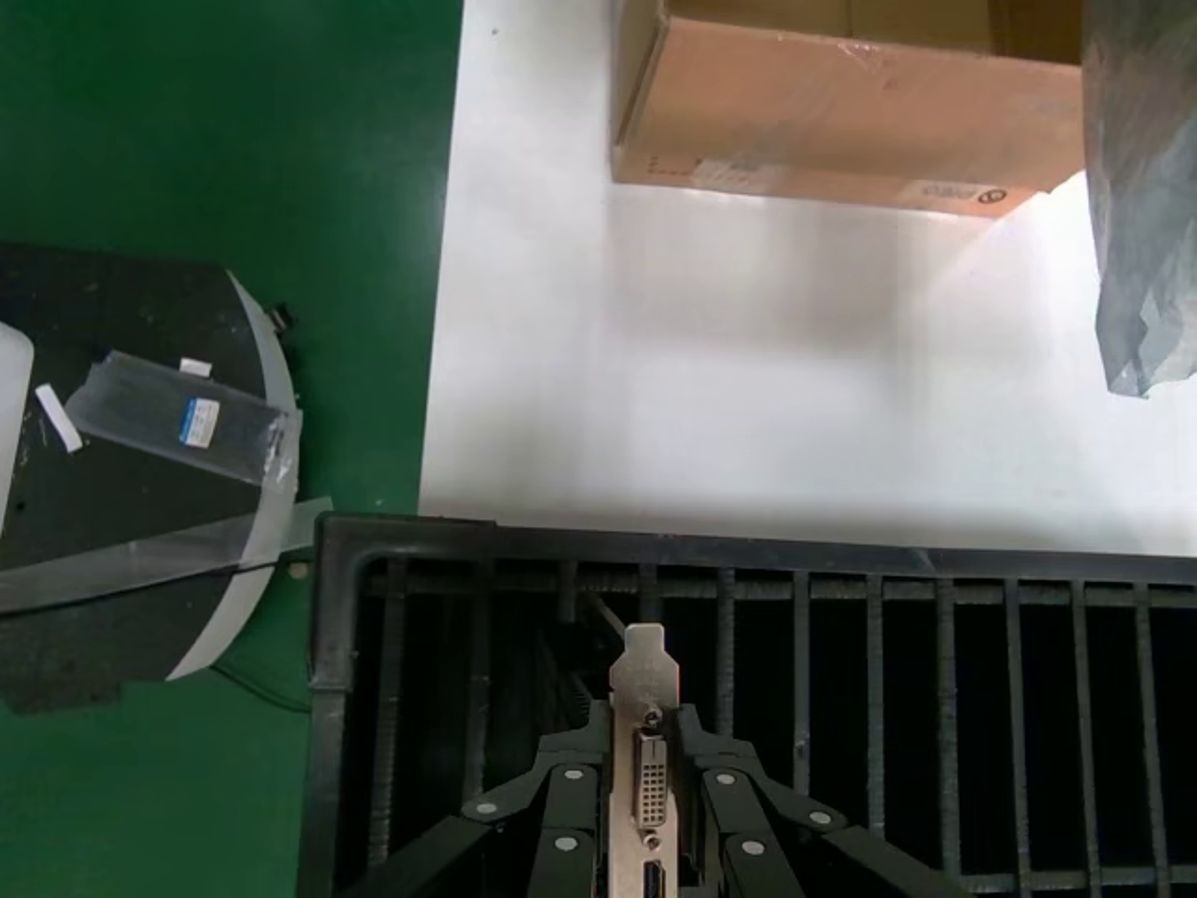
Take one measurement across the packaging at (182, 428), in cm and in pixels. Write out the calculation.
Physical size: about 9.3 cm
Edges: (173, 459), (198, 379)
Size in pixels = sqrt((198 - 173)^2 + (459 - 379)^2) = 84 px
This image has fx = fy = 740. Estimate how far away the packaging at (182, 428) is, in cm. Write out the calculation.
Depth = focal length * physical size / size in pixels = 740 * 9.3 / 84 = 81.9 cm
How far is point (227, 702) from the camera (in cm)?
92.1
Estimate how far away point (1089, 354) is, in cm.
54.3
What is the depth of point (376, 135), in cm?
109.9
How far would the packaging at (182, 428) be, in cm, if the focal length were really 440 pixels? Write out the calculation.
Depth = focal length * physical size / size in pixels = 440 * 9.3 / 84 = 48.7 cm
